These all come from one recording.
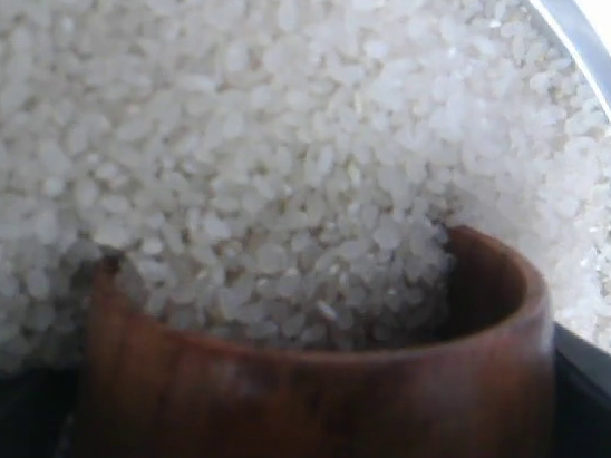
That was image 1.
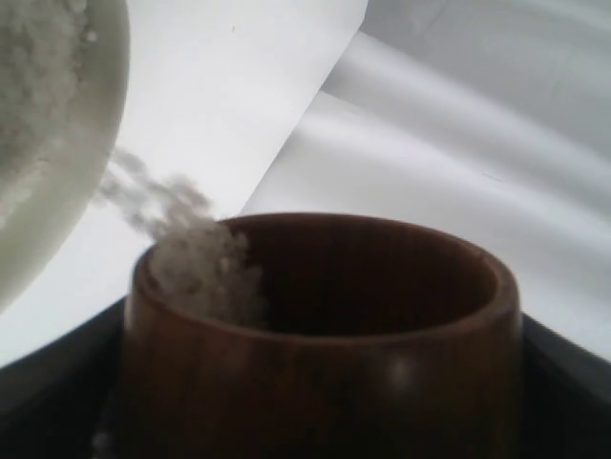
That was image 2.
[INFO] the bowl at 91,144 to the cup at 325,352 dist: 117 millimetres
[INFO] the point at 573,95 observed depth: 734 millimetres
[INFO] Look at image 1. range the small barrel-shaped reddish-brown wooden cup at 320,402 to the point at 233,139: 49 millimetres
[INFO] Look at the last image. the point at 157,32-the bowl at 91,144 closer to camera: the bowl at 91,144
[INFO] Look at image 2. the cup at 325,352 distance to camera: 66 millimetres
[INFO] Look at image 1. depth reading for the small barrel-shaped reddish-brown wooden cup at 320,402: 66 millimetres
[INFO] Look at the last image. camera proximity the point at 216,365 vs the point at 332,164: the point at 216,365
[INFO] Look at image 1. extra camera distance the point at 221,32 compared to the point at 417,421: 26 millimetres
